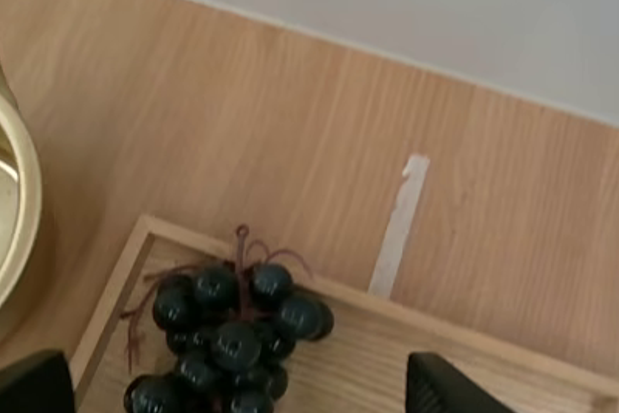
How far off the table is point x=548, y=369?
approximately 0.9 inches
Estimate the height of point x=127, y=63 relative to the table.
approximately 0.0 inches
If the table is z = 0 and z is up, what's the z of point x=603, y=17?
approximately 3.1 inches
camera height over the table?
approximately 12.6 inches
